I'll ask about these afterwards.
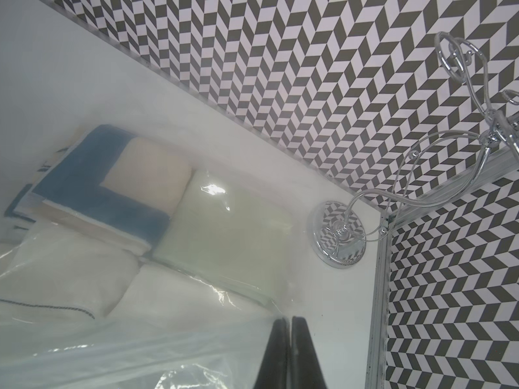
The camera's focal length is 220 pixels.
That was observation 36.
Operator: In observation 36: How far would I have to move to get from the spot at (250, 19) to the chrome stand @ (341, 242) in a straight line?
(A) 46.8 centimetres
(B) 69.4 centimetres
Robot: (A)
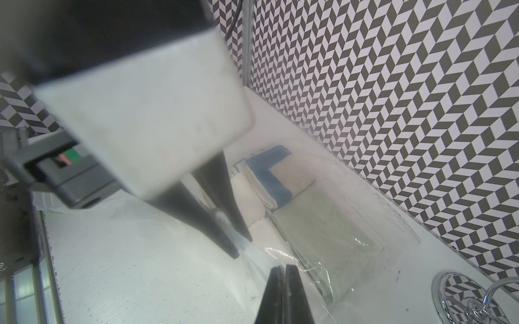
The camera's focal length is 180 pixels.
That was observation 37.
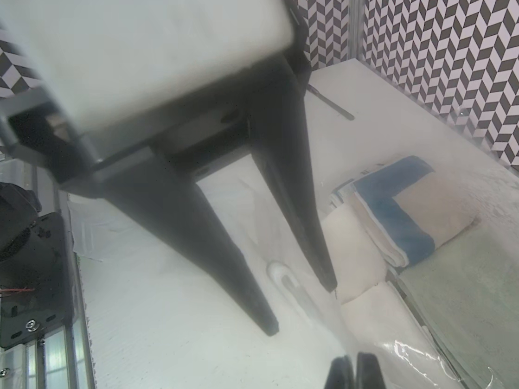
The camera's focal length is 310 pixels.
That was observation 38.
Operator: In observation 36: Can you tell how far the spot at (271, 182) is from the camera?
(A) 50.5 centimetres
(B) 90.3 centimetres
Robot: (A)
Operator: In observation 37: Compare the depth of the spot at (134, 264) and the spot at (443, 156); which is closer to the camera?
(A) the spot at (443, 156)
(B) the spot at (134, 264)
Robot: (B)
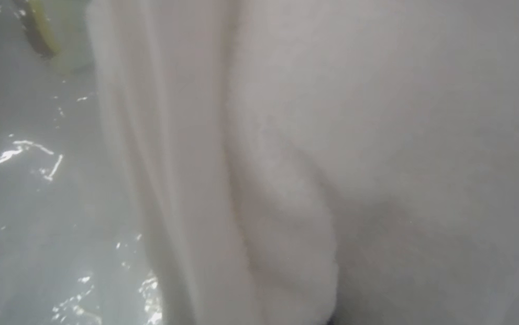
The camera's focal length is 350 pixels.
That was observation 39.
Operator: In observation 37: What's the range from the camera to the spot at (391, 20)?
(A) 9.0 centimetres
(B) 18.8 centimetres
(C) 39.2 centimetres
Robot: (C)
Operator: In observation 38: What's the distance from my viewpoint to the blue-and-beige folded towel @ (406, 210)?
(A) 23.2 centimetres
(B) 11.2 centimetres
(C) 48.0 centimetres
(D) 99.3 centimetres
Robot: (C)
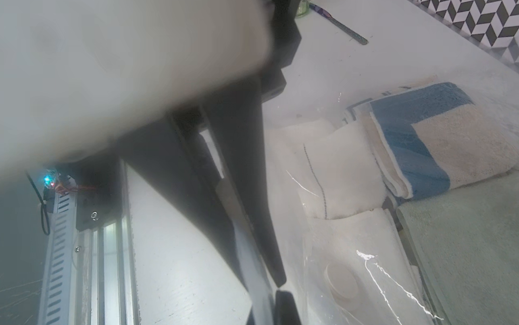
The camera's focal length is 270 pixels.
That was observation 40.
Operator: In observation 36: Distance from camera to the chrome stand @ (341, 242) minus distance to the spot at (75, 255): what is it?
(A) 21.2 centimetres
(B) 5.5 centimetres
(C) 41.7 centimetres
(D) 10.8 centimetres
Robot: (A)
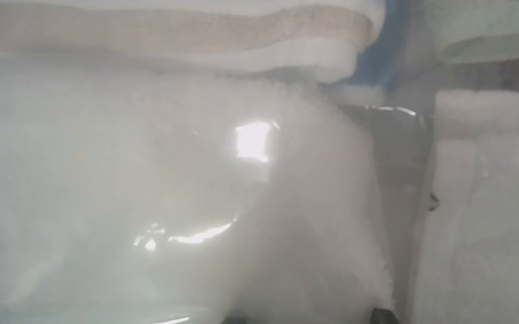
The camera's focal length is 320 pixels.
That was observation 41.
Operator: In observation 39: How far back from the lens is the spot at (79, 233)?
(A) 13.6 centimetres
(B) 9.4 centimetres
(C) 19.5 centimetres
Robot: (A)
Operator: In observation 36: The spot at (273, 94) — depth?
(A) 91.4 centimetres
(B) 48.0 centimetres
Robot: (B)
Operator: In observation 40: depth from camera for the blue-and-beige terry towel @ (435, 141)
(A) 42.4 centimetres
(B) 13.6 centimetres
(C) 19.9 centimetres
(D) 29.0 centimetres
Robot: (A)
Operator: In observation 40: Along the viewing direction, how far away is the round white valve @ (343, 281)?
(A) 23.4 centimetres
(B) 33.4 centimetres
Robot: (B)
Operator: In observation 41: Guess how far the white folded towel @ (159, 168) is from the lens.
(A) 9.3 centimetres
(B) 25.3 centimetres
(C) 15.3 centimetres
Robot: (A)
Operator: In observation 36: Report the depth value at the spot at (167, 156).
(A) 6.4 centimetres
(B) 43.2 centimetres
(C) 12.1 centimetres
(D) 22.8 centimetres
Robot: (B)
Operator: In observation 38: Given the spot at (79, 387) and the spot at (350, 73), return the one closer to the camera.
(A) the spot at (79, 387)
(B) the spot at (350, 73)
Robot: (A)
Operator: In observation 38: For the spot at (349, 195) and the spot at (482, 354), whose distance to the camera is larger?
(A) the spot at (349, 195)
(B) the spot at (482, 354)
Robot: (A)
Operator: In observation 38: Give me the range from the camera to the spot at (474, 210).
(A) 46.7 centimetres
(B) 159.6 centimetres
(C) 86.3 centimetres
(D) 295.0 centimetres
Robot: (A)
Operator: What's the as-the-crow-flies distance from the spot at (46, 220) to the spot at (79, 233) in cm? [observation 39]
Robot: 1.4 centimetres
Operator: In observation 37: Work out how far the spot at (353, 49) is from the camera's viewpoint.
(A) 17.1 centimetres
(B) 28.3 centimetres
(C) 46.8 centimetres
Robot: (C)
